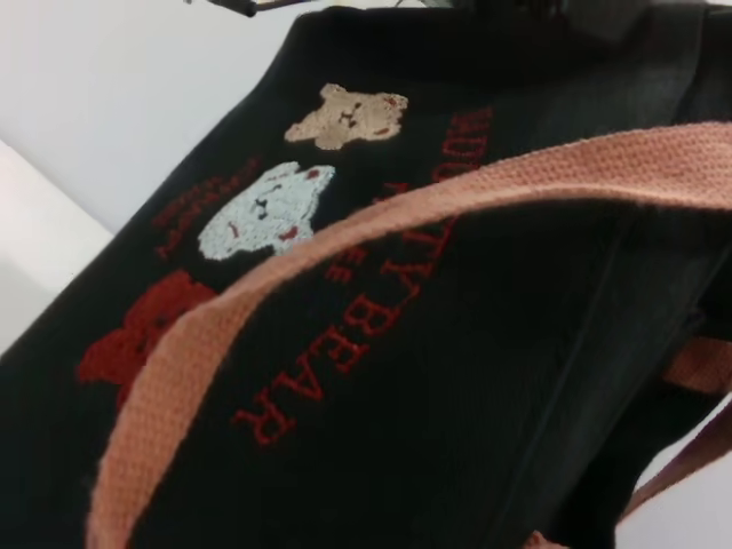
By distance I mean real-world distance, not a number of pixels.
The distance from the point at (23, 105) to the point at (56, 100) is 3.3 cm.
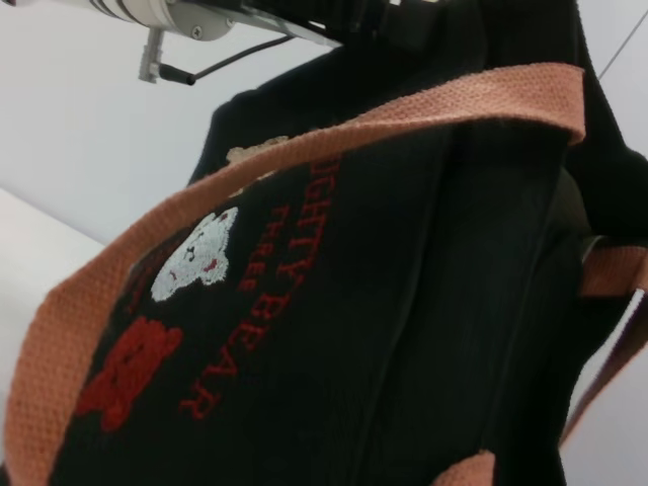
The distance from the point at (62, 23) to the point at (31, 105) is 10.3 cm.
